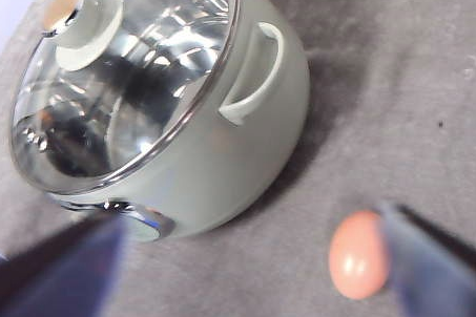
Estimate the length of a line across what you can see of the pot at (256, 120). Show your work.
Actual span ≈ 21.0 cm
Edge pixels: (41, 32), (295, 143)
Span in pixels = √((295 - 41)² + (143 - 32)²) = 277 px
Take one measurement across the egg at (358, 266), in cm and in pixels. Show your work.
Actual span ≈ 5.5 cm
Edge pixels: (350, 214), (364, 298)
Span in pixels = √((364 - 350)² + (298 - 214)²) = 85 px
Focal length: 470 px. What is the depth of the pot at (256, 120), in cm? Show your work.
Depth = focal length · actual span / span in pixels = 470 · 21.0 / 277 = 35.6 cm
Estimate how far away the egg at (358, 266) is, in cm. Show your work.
Depth = focal length · actual span / span in pixels = 470 · 5.5 / 85 = 30.4 cm
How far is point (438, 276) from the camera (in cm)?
10.4
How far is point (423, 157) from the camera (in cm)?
35.4
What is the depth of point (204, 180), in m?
0.344
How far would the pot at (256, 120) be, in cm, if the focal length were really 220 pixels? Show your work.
Depth = focal length · actual span / span in pixels = 220 · 21.0 / 277 = 16.7 cm
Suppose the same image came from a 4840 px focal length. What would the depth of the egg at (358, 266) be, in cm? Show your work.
Depth = focal length · actual span / span in pixels = 4840 · 5.5 / 85 = 313.2 cm
